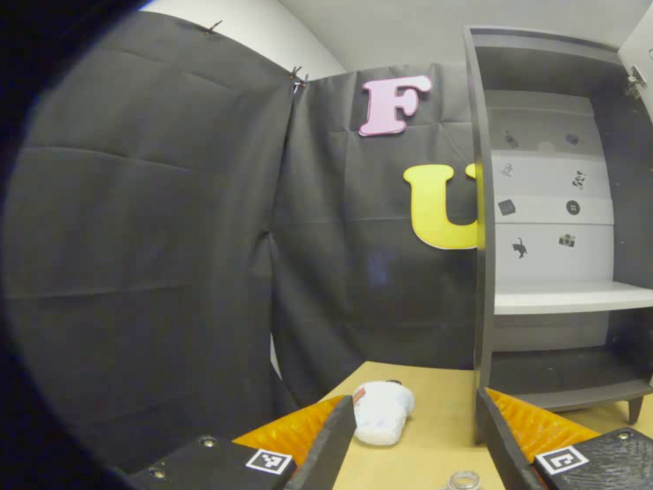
Prompt: Which of these two is further from the camera: the wooden table at x=416, y=444, point x=252, y=259?
Response: Point x=252, y=259 is deeper.

Prompt: Point x=230, y=394 vs point x=425, y=47: is the first one farther from the camera? (yes/no)
Response: No.

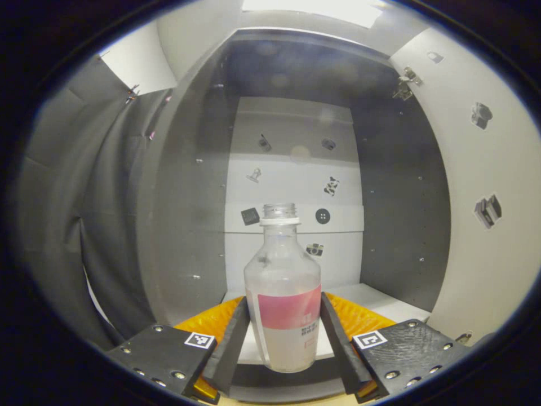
Prompt: Which of these two is further from the camera: point x=269, y=108, the bottle at x=283, y=292?
Response: Point x=269, y=108 is deeper.

Prompt: Point x=369, y=187 vs point x=158, y=184: is the first one farther from the camera? (yes/no)
Response: Yes.

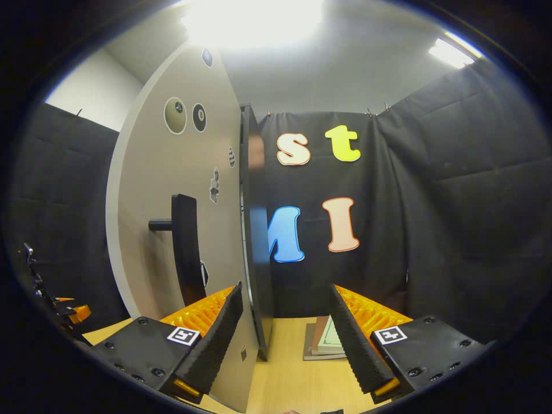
Prompt: Which of these two is further from the camera: the cabinet door at x=174, y=201, point x=255, y=197?
Response: Point x=255, y=197 is deeper.

Prompt: Point x=272, y=195 vs point x=213, y=135: is the first one farther from the camera? (yes/no)
Response: Yes.

